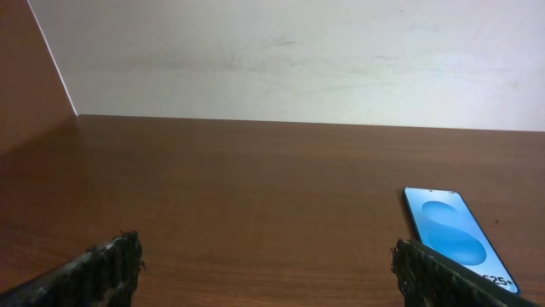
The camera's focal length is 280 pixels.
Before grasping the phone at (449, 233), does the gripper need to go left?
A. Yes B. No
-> B.
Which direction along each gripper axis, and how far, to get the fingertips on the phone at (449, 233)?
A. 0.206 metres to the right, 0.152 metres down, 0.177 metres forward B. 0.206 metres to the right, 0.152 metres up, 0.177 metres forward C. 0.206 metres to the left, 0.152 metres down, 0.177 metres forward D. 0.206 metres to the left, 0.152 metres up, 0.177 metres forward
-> A.
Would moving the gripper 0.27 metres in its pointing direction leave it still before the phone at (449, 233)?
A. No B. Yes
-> A.
